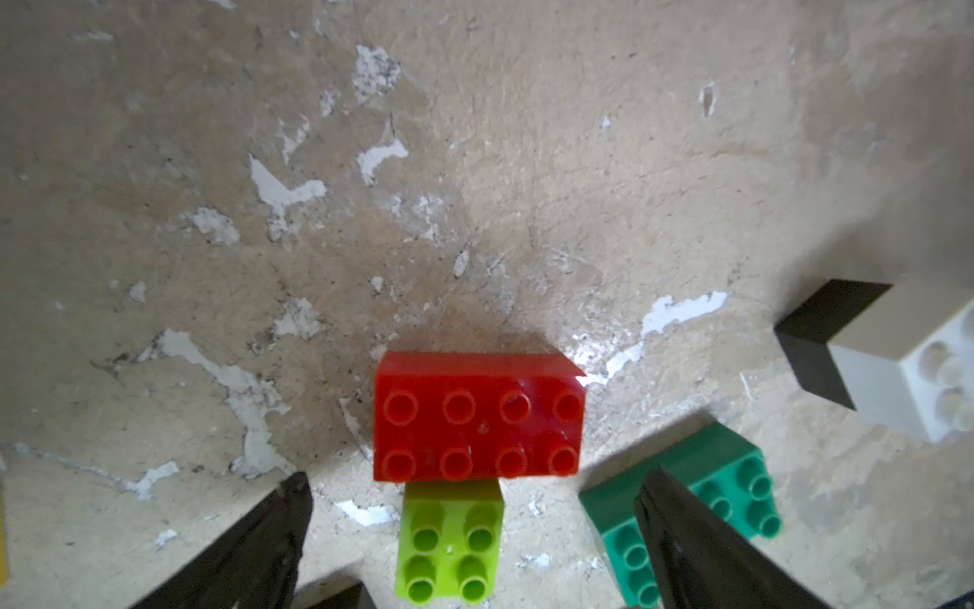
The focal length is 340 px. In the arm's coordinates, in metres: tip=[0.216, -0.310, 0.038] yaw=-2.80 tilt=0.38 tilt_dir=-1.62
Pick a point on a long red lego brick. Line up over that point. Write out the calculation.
Long red lego brick: pixel (475, 415)
Going straight down, the gripper lands at: (481, 479)
Error right in the picture ~ -0.001 m
Error up in the picture ~ 0.017 m
Picture right, in the arm's axes = (cos(yaw), sin(yaw)) = (cos(-2.80), sin(-2.80)) = (-0.942, -0.335)
Picture up, in the arm's axes = (-sin(yaw), cos(yaw)) = (0.335, -0.942)
Move = error right * picture right + error up * picture up = -0.001 * (-0.942, -0.335) + 0.017 * (0.335, -0.942) = (0.007, -0.016) m
New position = tip + move = (0.216, -0.310) + (0.007, -0.016) = (0.223, -0.326) m
Distance to move = sqrt(0.007**2 + (-0.016)**2) = 0.017 m
Lined up to begin with (within 0.02 m)? 0.017 < 0.02, so yes
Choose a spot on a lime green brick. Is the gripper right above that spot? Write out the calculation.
Lime green brick: pixel (451, 512)
Going straight down, the gripper lands at: (481, 479)
Error right in the picture ~ -0.008 m
Error up in the picture ~ -0.012 m
Picture right, in the arm's axes = (cos(yaw), sin(yaw)) = (cos(-2.80), sin(-2.80)) = (-0.942, -0.335)
Picture up, in the arm's axes = (-sin(yaw), cos(yaw)) = (0.335, -0.942)
Move = error right * picture right + error up * picture up = -0.008 * (-0.942, -0.335) + (-0.012) * (0.335, -0.942) = (0.004, 0.014) m
New position = tip + move = (0.216, -0.310) + (0.004, 0.014) = (0.220, -0.296) m
Distance to move = sqrt(0.004**2 + 0.014**2) = 0.015 m
Lined up (within 0.02 m)? 0.015 < 0.02, so yes
